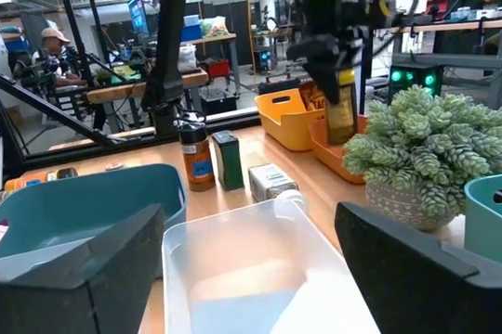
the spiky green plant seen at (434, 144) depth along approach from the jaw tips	16.7 cm.
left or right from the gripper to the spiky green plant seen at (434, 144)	Right.
